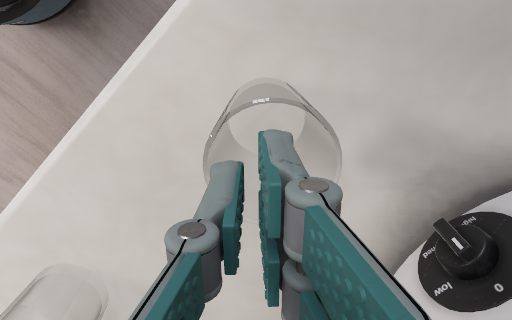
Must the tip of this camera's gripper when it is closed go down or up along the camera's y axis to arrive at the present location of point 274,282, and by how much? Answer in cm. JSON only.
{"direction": "down", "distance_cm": 2.3}

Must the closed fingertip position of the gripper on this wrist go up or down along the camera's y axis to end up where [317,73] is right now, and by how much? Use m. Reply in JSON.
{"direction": "up", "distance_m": 0.072}

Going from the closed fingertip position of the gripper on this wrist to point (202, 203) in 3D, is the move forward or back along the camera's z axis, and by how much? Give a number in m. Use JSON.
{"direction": "back", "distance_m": 0.019}

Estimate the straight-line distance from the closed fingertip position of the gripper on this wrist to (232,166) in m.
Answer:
0.015

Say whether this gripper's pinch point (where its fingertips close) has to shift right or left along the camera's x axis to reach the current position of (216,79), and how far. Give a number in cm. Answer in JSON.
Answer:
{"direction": "left", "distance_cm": 2.4}

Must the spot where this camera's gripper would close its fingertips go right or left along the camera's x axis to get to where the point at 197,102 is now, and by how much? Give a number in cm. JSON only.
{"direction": "left", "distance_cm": 3.8}

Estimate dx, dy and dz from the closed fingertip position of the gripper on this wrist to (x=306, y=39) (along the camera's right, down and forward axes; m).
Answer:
(0.034, -0.091, 0.087)

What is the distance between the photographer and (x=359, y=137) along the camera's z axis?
24.2cm

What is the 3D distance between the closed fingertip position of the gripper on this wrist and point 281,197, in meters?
0.037

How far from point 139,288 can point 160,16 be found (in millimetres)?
948

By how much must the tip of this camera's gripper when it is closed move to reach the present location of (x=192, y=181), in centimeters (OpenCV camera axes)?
(-4.5, 0.1, 12.5)

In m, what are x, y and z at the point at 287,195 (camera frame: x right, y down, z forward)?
(0.008, 0.009, 0.087)

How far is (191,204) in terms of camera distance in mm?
262

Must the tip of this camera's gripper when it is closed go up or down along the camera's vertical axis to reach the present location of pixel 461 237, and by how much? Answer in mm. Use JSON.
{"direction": "down", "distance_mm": 31}

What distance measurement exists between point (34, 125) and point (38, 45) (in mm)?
270

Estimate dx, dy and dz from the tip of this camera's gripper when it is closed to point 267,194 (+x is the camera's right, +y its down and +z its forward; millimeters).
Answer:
(5, -5, -31)

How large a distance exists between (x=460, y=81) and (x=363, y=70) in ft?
0.215

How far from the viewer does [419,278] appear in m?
0.235

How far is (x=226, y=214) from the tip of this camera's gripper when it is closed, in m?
0.028

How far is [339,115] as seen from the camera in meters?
0.236
